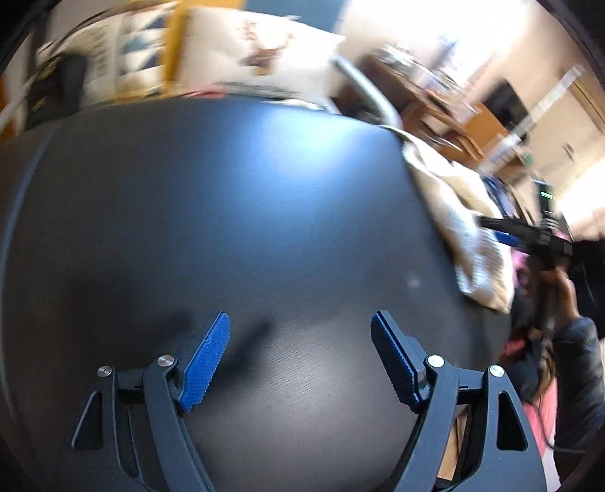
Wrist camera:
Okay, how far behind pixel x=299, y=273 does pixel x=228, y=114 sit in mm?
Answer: 64
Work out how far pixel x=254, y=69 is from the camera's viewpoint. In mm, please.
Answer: 523
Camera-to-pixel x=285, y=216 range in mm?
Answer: 246
